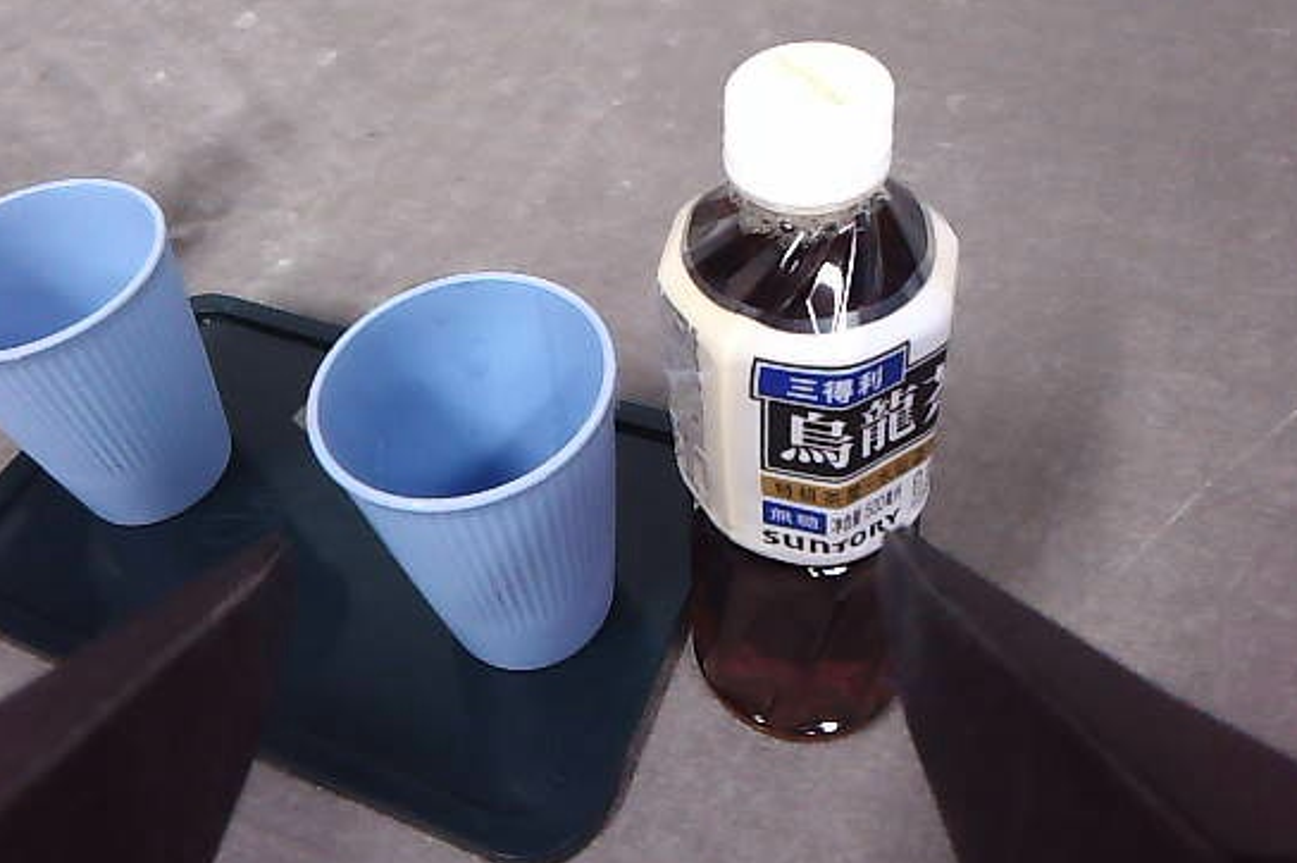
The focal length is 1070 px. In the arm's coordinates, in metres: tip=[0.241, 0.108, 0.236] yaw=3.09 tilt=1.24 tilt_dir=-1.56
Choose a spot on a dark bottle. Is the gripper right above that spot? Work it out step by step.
Dark bottle: pixel (809, 435)
Where the gripper would land: below the image
Error right in the image ≈ 0.034 m
Error up in the image ≈ 0.073 m
Image right, in the arm's axes = (cos(yaw), sin(yaw)) = (cos(3.09), sin(3.09)) = (-0.999, 0.052)
Image up, in the arm's axes = (-sin(yaw), cos(yaw)) = (-0.052, -0.999)
Move = error right × image right + error up × image up = 0.034 × (-0.999, 0.052) + 0.073 × (-0.052, -0.999) = (-0.038, -0.071) m
New position = tip + move = (0.241, 0.108) + (-0.038, -0.071) = (0.203, 0.037) m
Distance to move = √((-0.038)² + (-0.071)²) = 0.081 m
Lined up (within 0.02 m)? 0.081 ≥ 0.02, so no
